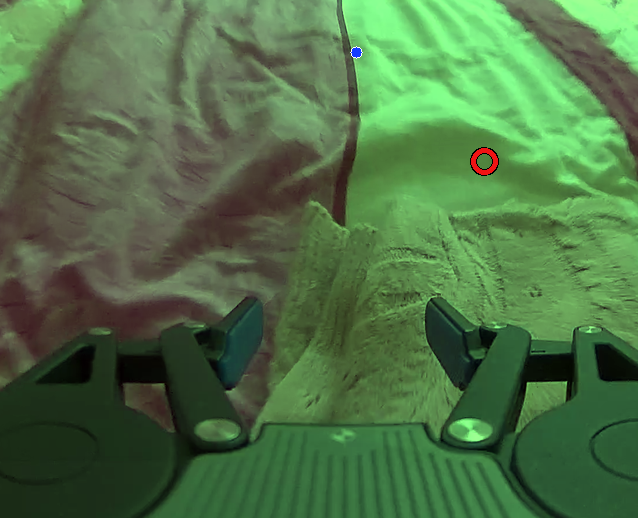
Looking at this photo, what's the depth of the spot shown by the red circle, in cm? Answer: 31.6
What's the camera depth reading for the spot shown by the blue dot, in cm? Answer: 42.6
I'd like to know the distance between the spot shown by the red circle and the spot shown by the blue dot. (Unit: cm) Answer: 20.4
